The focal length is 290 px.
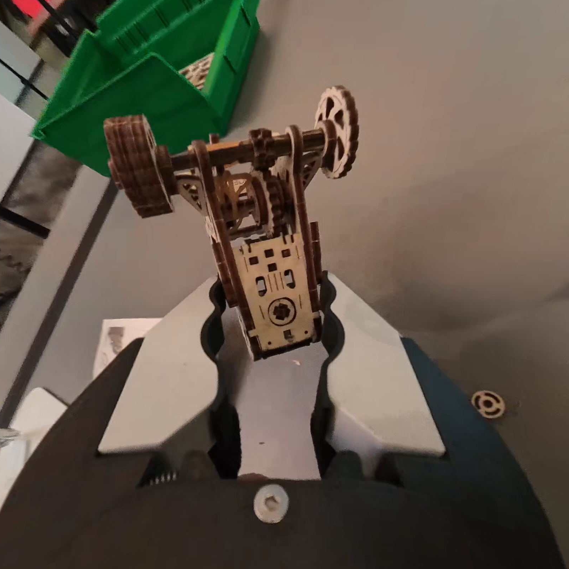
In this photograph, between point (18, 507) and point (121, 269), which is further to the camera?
point (121, 269)

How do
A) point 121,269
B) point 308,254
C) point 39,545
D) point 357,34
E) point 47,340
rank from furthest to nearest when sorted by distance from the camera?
1. point 47,340
2. point 121,269
3. point 357,34
4. point 308,254
5. point 39,545

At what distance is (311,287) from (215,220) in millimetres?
50

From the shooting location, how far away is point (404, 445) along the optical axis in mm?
60

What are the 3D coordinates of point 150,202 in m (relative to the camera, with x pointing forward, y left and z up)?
(0.099, 0.046, 0.028)

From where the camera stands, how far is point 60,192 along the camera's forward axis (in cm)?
268.1

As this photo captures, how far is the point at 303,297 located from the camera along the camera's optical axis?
130mm

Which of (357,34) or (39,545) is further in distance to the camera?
(357,34)

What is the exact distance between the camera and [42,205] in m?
2.806

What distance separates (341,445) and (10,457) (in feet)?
1.419

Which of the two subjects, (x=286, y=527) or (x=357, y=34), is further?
(x=357, y=34)

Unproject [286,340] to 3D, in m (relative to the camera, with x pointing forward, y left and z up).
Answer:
(0.130, 0.000, -0.026)

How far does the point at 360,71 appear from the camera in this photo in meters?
0.282

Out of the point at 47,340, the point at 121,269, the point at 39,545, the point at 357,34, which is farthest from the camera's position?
the point at 47,340

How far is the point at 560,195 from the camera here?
166 millimetres

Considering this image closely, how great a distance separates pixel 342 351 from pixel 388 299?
111 millimetres

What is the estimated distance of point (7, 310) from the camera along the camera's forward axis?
2.234m

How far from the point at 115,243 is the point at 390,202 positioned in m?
0.350

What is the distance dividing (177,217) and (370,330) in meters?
0.298

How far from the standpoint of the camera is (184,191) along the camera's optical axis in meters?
0.112

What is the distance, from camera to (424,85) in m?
0.240

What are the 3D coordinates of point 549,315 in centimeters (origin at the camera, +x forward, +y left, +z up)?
(14.6, -13.0, -1.6)

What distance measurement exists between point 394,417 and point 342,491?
0.96 inches
